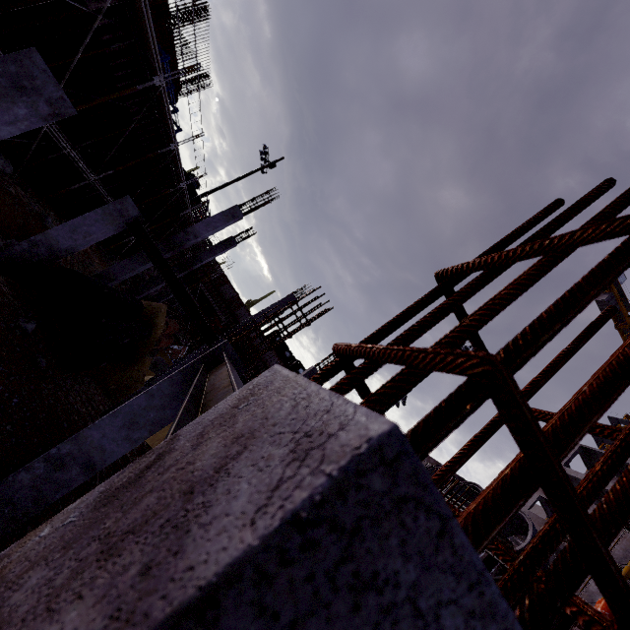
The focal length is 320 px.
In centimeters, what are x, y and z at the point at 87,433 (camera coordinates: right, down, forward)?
(-319, 166, 441)

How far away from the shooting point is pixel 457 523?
290 mm

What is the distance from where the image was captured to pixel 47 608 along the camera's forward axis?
1.08 ft

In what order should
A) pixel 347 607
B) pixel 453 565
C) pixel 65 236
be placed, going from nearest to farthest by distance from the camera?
pixel 347 607 → pixel 453 565 → pixel 65 236

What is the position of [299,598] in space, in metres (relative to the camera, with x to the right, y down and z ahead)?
(-0.01, 0.22, 0.24)

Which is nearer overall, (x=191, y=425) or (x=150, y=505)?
(x=150, y=505)

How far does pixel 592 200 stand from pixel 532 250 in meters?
0.46

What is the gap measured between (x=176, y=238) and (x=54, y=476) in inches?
465

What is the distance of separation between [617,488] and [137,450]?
1866 inches

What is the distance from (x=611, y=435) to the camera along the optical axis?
0.75 m

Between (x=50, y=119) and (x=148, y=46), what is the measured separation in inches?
323

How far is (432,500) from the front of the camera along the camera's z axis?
0.93 feet

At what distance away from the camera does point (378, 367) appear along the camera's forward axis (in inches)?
26.6

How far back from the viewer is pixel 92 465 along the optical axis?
14.5 feet

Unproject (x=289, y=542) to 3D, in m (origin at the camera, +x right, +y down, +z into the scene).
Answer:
(-0.02, 0.18, 0.24)

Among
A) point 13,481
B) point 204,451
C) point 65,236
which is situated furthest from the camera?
point 65,236

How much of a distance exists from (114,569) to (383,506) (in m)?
0.29

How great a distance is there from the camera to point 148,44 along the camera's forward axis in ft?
34.1

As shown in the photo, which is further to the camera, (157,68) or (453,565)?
(157,68)

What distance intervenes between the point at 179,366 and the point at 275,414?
986 cm

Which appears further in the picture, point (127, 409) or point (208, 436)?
point (127, 409)

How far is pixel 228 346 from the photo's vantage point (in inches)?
199

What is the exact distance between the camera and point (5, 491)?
13.5 feet
